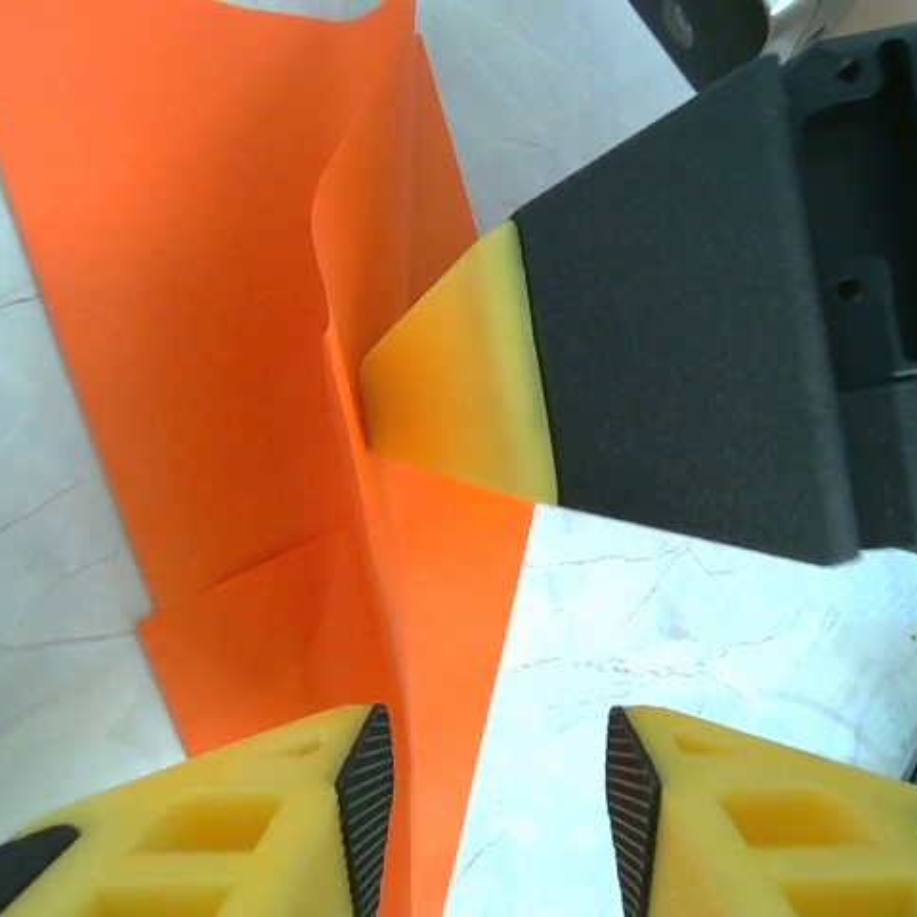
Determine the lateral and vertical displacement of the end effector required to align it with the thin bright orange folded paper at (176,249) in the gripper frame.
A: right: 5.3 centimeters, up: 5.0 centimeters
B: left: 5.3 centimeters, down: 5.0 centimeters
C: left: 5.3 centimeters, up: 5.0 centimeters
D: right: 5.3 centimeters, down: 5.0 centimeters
C

